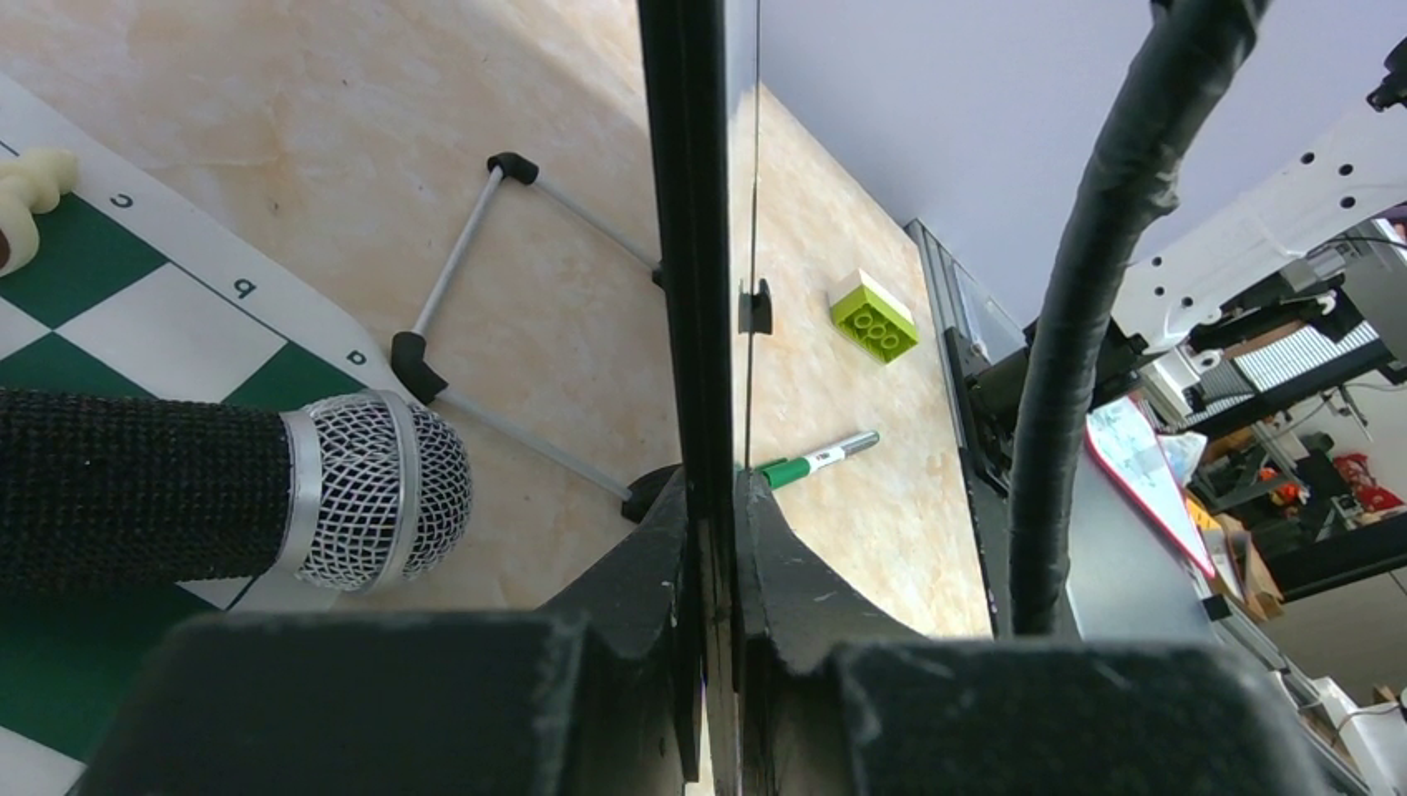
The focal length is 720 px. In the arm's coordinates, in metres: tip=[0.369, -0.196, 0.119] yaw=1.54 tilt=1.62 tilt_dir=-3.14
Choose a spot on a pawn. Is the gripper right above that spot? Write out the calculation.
Pawn: at (42, 173)
Going straight down, the gripper lands at: (484, 658)
Error right in the picture ~ -0.151 m
Error up in the picture ~ 0.077 m
Picture right, in the arm's axes = (cos(yaw), sin(yaw)) = (cos(1.54), sin(1.54)) = (0.031, 1.000)
Picture up, in the arm's axes = (-sin(yaw), cos(yaw)) = (-1.000, 0.031)
Move = error right * picture right + error up * picture up = -0.151 * (0.031, 1.000) + 0.077 * (-1.000, 0.031) = (-0.082, -0.149) m
New position = tip + move = (0.369, -0.196) + (-0.082, -0.149) = (0.287, -0.345) m
Length of the move = sqrt((-0.082)**2 + (-0.149)**2) = 0.170 m
Lined up (within 0.02 m)? 0.170 >= 0.02, so no
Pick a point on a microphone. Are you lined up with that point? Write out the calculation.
Microphone: at (158, 490)
Going straight down, the gripper lands at: (484, 658)
Error right in the picture ~ -0.090 m
Error up in the picture ~ -0.007 m (measured in the arm's xy plane; from this camera angle, the point appears above the landing spot)
Picture right, in the arm's axes = (cos(yaw), sin(yaw)) = (cos(1.54), sin(1.54)) = (0.031, 1.000)
Picture up, in the arm's axes = (-sin(yaw), cos(yaw)) = (-1.000, 0.031)
Move = error right * picture right + error up * picture up = -0.090 * (0.031, 1.000) + (-0.007) * (-1.000, 0.031) = (0.004, -0.090) m
New position = tip + move = (0.369, -0.196) + (0.004, -0.090) = (0.373, -0.286) m
Length of the move = sqrt(0.004**2 + (-0.090)**2) = 0.090 m
Lined up (within 0.02 m)? 0.090 >= 0.02, so no
